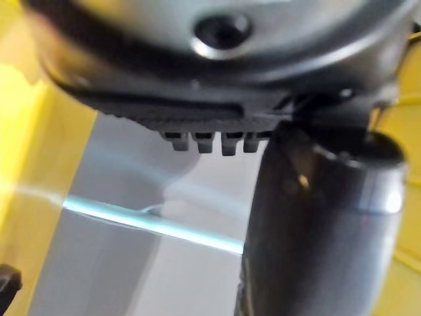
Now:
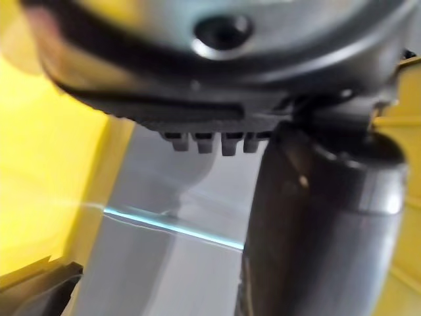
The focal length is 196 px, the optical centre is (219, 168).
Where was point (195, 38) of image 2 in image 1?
moved
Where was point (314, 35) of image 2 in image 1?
moved
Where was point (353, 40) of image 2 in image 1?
moved
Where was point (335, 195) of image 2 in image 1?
on the gripper
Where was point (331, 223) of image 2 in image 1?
on the gripper
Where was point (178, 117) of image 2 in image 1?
on the gripper
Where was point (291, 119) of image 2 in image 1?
on the gripper
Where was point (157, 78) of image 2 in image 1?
on the gripper
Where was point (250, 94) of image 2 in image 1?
on the gripper
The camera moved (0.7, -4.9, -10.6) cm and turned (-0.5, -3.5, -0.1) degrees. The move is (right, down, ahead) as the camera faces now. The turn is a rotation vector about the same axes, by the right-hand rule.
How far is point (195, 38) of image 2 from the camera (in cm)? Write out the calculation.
Same point in image 1: it moved, so can't triangulate
Depth ≈ 4.3 cm
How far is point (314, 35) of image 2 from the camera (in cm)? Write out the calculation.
Same point in image 1: it moved, so can't triangulate
Depth ≈ 4.2 cm
